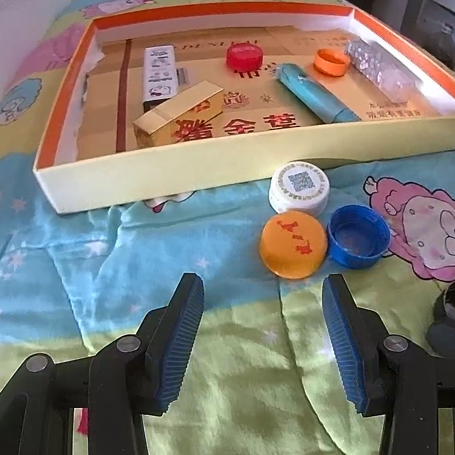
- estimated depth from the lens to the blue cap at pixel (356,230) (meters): 0.151
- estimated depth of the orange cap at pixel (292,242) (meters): 0.137
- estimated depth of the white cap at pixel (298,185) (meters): 0.156
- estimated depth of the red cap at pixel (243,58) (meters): 0.234
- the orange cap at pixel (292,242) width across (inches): 1.1
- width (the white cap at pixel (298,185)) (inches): 1.1
